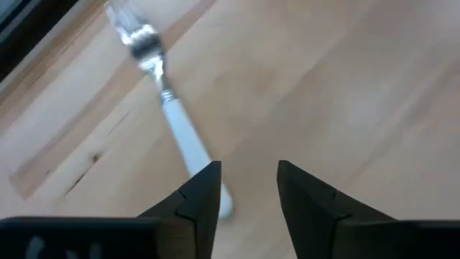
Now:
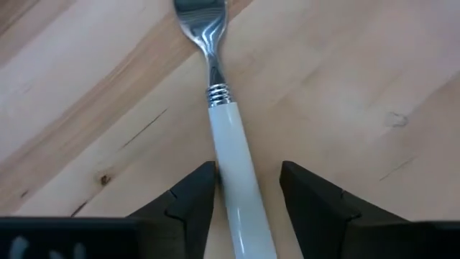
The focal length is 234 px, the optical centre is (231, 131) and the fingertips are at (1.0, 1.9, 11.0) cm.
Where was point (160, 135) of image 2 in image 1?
[127, 128]
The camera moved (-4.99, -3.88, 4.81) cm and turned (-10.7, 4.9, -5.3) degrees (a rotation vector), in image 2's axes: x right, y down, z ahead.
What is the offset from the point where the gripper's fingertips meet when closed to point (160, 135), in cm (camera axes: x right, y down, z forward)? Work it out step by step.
Same point in image 1: (127, 128)
Lens distortion: small
With the camera's turn undone = (127, 128) rotated by (10.7, -4.9, 5.3) degrees = (102, 71)
Disparity in y = 71 - 135 = -64 px
Pixels from centre = 71 - 131 = -60 px
Depth = (focal length · move down - pixels from centre · move ahead) / disparity = (234 · (-3.88) - (-60) · 4.81) / (-64) = (-907.92 - (-288.6)) / (-64) = -619.32 / (-64) = 9.7 cm
Right of the camera = (x - centre x) · depth / focal length = (160 - 231) · 9.7 / 234 = -2.9 cm
Down from the camera = (y - centre y) · depth / focal length = (135 - 131) · 9.7 / 234 = 0.2 cm
From the fingertips = (right, down, depth) - fingertips = (-2.9, 0.2, 9.7) - (1.0, 1.9, 11.0) = (-3.9, -1.7, -1.3) cm
Between the fingers? no
